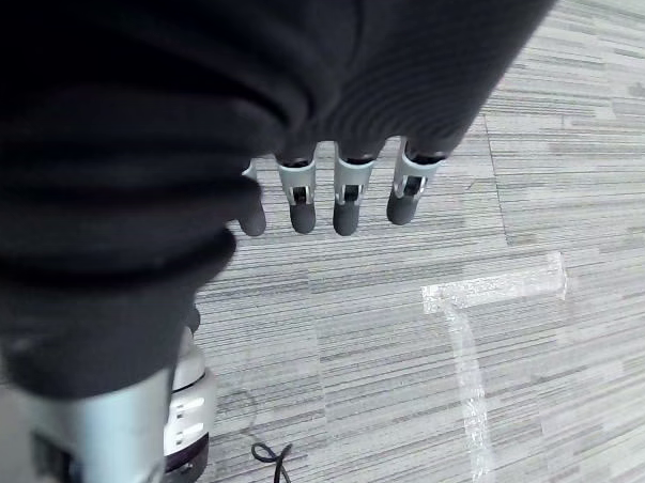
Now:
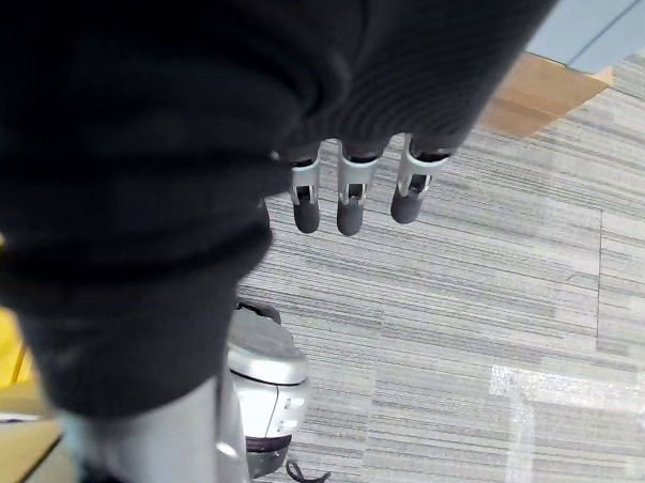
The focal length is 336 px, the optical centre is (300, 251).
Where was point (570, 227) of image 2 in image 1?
hidden
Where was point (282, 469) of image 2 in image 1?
[249, 456]
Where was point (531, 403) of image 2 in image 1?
[463, 310]
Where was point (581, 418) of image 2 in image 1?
[509, 309]
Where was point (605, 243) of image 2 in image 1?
[494, 145]
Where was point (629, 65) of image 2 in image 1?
out of view
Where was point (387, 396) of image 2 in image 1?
[333, 349]
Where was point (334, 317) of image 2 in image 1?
[258, 292]
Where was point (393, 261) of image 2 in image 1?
hidden
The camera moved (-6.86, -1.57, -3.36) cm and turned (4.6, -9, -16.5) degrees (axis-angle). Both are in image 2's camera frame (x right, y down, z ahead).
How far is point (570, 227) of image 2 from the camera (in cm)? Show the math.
In image 1: hidden, so can't triangulate
Depth ≈ 75.8 cm
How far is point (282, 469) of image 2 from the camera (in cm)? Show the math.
In image 1: (249, 456)
Lens distortion: small
Corrected for the turn = (249, 456) rotated by (-4.6, 9, 16.5) degrees = (239, 472)
Shift in x = 239 − 282 = -43 px
Pixels from centre = 239 − 300 = -61 px
Depth = (focal length × move right − pixels from centre × move ahead) / shift = (336 × (-6.86) − (-61) × (-3.36)) / (-43) = (-2304.96 − 204.96) / (-43) = -2509.92 / (-43) = 58.4 cm
